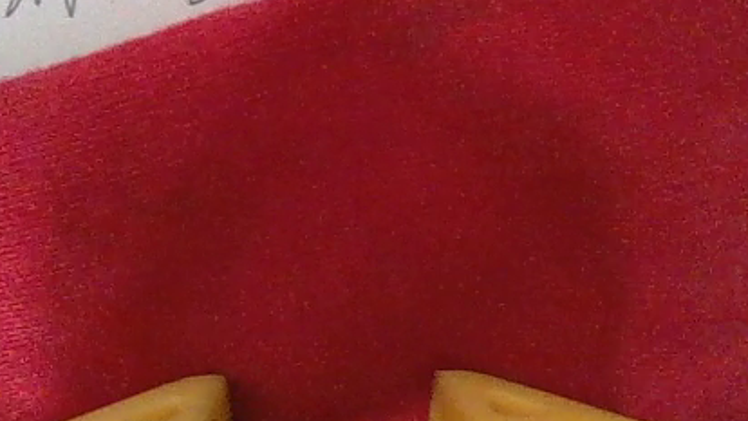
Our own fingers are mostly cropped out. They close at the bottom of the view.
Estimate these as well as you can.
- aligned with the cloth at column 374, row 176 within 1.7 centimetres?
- Nope
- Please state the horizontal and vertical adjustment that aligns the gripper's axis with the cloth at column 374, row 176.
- Right: 0.5 centimetres / up: 3.0 centimetres
